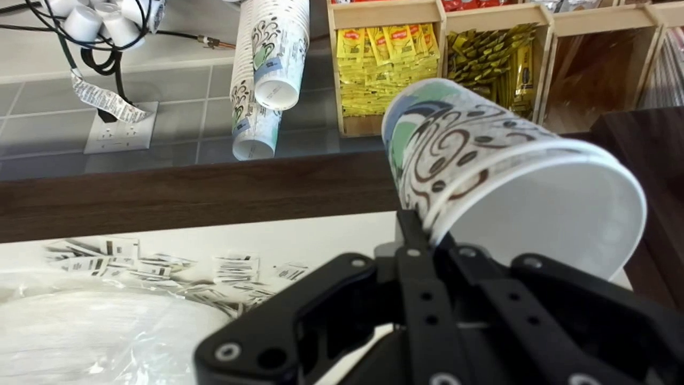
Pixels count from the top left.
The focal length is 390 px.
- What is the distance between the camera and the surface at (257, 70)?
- 0.529m.
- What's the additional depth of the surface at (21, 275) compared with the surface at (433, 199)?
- 0.176m.
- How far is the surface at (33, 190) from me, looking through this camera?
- 0.304m.
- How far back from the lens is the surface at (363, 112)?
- 0.641m.
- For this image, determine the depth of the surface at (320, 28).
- 0.789m.
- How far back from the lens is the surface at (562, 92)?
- 0.681m.
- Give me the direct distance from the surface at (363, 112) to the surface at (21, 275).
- 0.479m.
